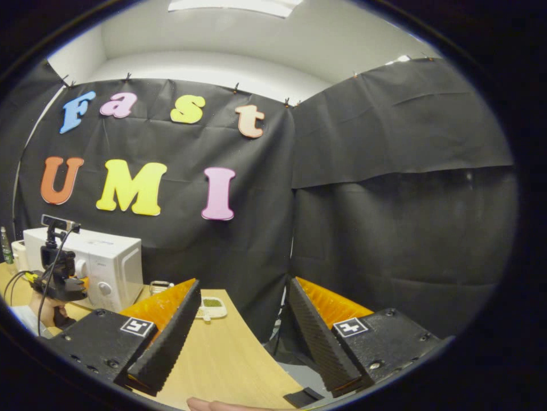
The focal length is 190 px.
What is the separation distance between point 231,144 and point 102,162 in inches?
29.56

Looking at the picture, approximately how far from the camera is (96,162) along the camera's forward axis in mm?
596

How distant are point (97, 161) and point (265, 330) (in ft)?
5.317

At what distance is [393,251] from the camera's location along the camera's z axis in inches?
23.14

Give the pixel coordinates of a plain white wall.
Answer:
(215, 63)

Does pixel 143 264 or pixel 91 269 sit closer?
pixel 91 269

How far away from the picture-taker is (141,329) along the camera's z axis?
52 millimetres

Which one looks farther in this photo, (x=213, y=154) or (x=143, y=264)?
(x=213, y=154)

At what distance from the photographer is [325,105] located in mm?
939

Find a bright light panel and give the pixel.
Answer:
[232, 4]

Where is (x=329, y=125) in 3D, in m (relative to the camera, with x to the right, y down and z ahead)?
(0.331, -0.499, 0.911)

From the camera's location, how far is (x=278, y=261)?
3.368 feet

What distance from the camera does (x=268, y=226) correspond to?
101.0 centimetres

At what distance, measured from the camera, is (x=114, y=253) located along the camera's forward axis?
1.125 feet

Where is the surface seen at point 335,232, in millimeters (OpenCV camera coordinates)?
(299, 141, 824)

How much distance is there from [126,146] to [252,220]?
2.795ft

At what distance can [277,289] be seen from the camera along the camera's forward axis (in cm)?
104.1

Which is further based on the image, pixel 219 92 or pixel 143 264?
pixel 219 92

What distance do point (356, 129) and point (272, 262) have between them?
92.2 cm
